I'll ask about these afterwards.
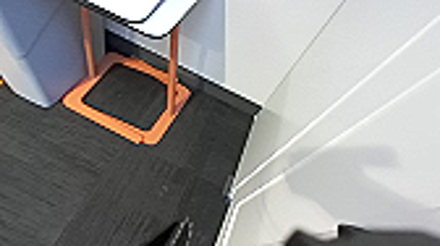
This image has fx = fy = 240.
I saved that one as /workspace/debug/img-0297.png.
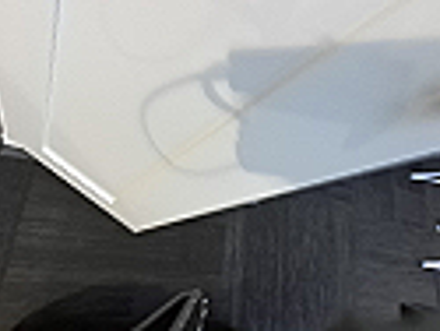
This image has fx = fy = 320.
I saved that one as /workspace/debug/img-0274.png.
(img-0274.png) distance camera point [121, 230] 92.7 cm
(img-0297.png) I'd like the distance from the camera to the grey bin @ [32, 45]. 80.3 cm
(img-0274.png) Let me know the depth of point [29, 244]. 81.2 cm
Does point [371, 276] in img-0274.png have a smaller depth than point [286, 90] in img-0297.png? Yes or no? no
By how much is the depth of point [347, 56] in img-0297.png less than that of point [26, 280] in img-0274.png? 16.1 cm
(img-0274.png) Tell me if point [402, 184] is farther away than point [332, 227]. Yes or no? yes
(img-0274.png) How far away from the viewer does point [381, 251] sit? 148.6 cm
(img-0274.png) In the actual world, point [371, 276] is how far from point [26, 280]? 133.9 cm
